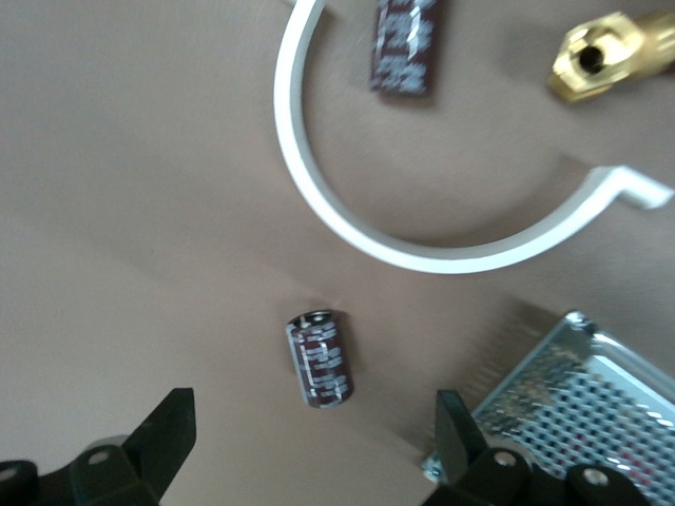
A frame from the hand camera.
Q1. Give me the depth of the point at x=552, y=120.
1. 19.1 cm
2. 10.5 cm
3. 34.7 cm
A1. 1.

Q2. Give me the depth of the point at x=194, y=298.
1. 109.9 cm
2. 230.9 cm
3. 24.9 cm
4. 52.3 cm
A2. 3.

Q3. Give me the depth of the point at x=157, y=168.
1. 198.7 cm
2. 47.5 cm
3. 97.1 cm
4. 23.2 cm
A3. 4.

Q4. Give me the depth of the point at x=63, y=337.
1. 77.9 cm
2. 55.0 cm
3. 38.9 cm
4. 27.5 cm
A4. 4.

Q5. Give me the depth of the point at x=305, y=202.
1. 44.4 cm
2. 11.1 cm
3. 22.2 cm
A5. 3.

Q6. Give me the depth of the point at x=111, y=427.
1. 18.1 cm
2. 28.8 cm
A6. 2.

